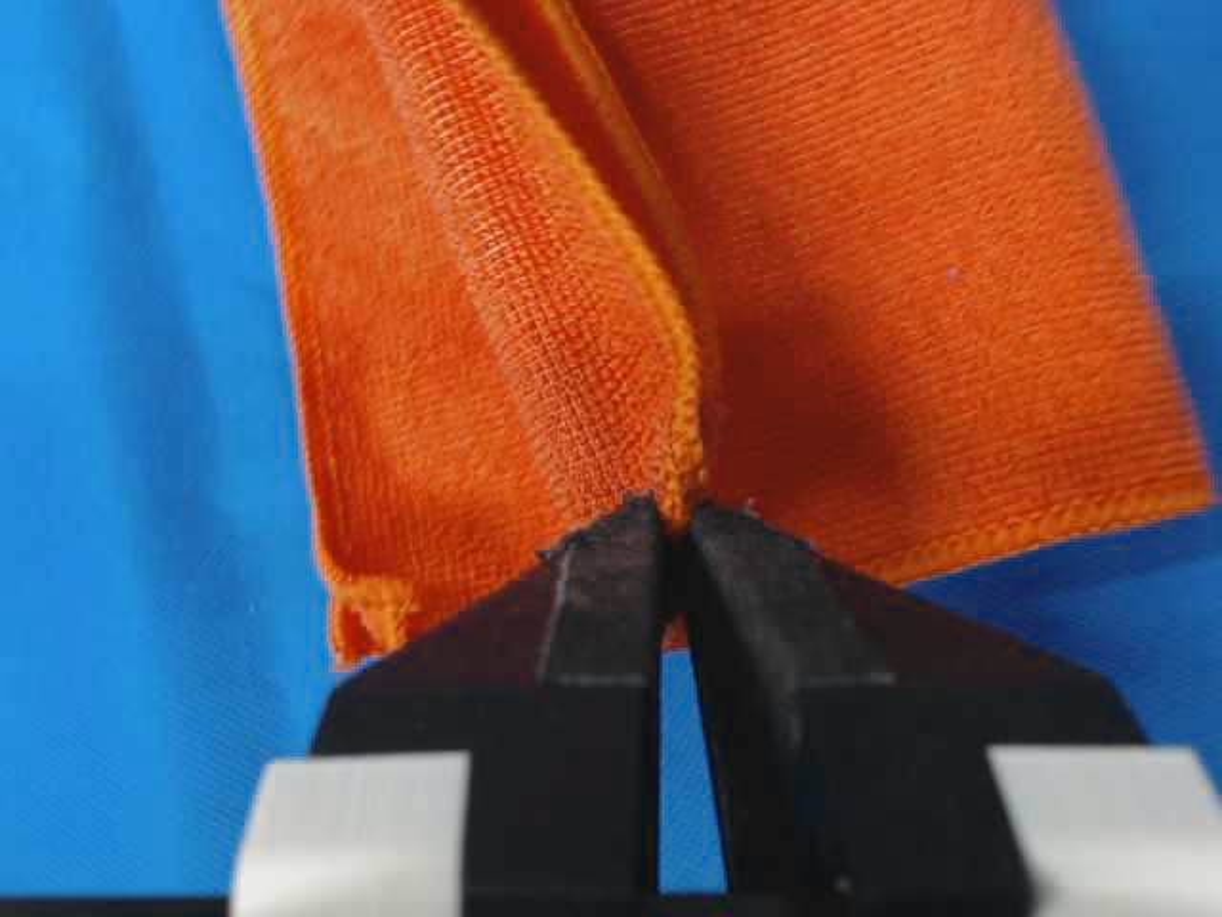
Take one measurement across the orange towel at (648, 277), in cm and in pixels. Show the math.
Real size ≈ 13.7 cm
Edge pixels: (293, 330), (1121, 208)
Size in pixels = √((1121 − 293)² + (330 − 208)²) = 837 px
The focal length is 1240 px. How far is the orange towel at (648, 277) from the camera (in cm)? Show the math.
Depth = focal length × real size ÷ size in pixels = 1240 × 13.7 ÷ 837 = 20.3 cm
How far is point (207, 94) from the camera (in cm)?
24.4
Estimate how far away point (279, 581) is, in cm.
22.5
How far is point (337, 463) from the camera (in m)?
0.208
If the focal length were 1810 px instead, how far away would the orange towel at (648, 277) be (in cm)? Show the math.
Depth = focal length × real size ÷ size in pixels = 1810 × 13.7 ÷ 837 = 29.6 cm
